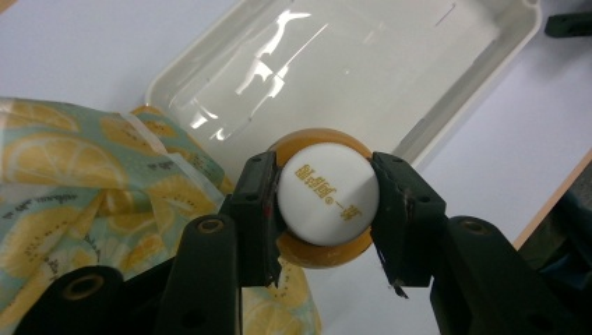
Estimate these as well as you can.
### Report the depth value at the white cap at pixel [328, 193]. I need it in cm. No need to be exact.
10 centimetres.

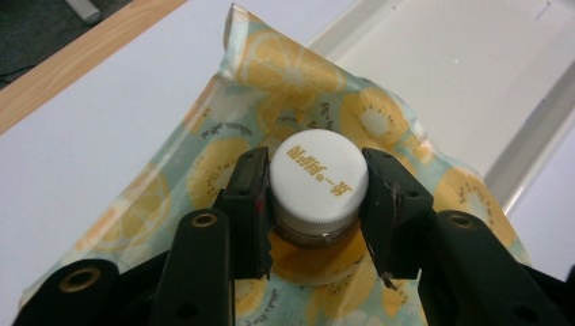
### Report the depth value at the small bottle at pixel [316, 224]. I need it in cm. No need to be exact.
9 centimetres.

